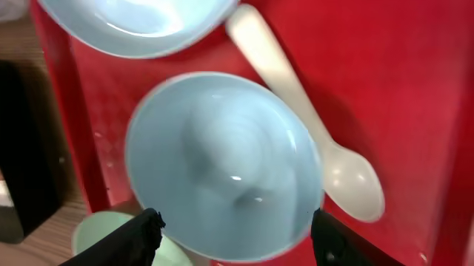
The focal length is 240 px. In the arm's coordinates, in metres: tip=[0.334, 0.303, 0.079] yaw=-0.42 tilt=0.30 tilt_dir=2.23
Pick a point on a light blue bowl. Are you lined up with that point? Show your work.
Light blue bowl: at (223, 157)
Where the gripper would land: (262, 156)
Error right in the picture ≈ -0.028 m
Error up in the picture ≈ -0.005 m
Picture right, in the arm's axes = (cos(yaw), sin(yaw)) = (cos(-0.42), sin(-0.42)) = (0.913, -0.408)
Picture up, in the arm's axes = (-sin(yaw), cos(yaw)) = (0.408, 0.913)
Move = error right * picture right + error up * picture up = -0.028 * (0.913, -0.408) + (-0.005) * (0.408, 0.913) = (-0.028, 0.007) m
New position = tip + move = (0.334, 0.303) + (-0.028, 0.007) = (0.306, 0.310) m
Length of the move = sqrt((-0.028)^2 + 0.007^2) = 0.029 m
Lined up (within 0.02 m)? 0.029 >= 0.02, so no
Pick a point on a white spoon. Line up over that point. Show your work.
White spoon: at (352, 188)
Where the gripper would land: (262, 156)
Error right in the picture ≈ 0.058 m
Error up in the picture ≈ -0.017 m
Picture right, in the arm's axes = (cos(yaw), sin(yaw)) = (cos(-0.42), sin(-0.42)) = (0.913, -0.408)
Picture up, in the arm's axes = (-sin(yaw), cos(yaw)) = (0.408, 0.913)
Move = error right * picture right + error up * picture up = 0.058 * (0.913, -0.408) + (-0.017) * (0.408, 0.913) = (0.046, -0.039) m
New position = tip + move = (0.334, 0.303) + (0.046, -0.039) = (0.380, 0.264) m
Length of the move = sqrt(0.046^2 + (-0.039)^2) = 0.060 m
Already lined up (within 0.02 m)? 0.060 >= 0.02, so no
